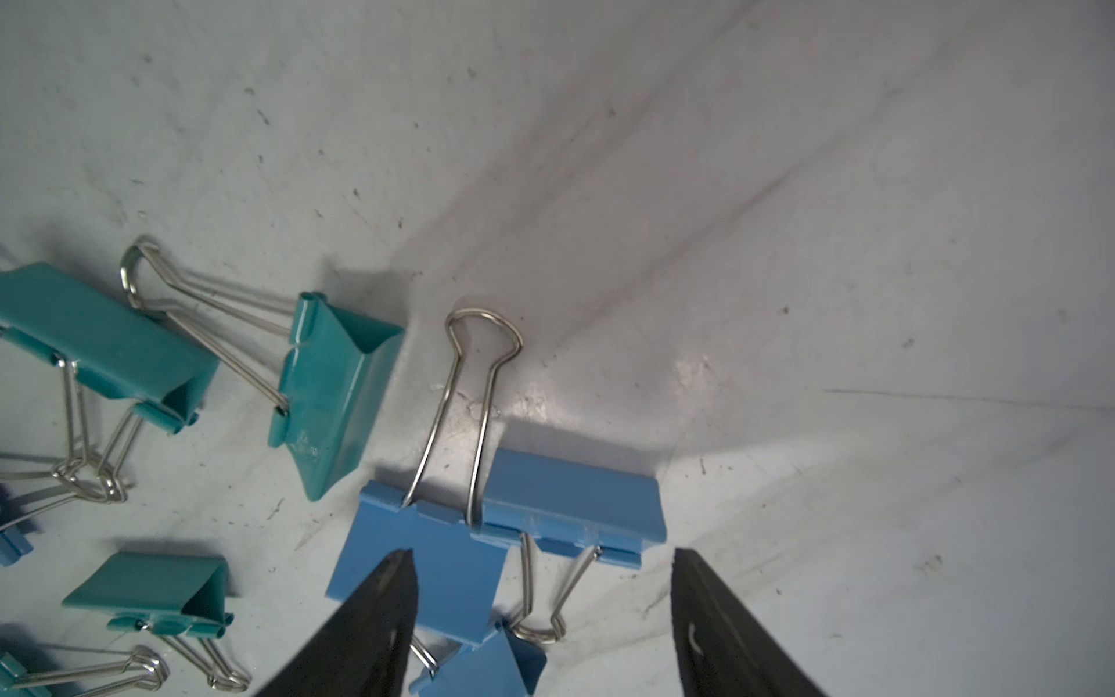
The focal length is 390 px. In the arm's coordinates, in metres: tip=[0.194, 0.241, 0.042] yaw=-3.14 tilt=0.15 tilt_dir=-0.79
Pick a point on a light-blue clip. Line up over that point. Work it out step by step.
Light-blue clip: pixel (572, 500)
Spot straight below the gripper: (550, 529)
Error right in the image ≈ 0.005 m
Error up in the image ≈ 0.006 m
Image right, in the arm's axes = (cos(yaw), sin(yaw)) = (cos(-3.14), sin(-3.14)) = (-1.000, -0.002)
Image up, in the arm's axes = (-sin(yaw), cos(yaw)) = (0.002, -1.000)
Move = error right × image right + error up × image up = 0.005 × (-1.000, -0.002) + 0.006 × (0.002, -1.000) = (-0.005, -0.006) m
New position = tip + move = (0.194, 0.241) + (-0.005, -0.006) = (0.189, 0.235) m
Length of the move = √((-0.005)² + (-0.006)²) = 0.008 m
Lined up before moving (within 0.02 m)? 0.008 < 0.02, so yes
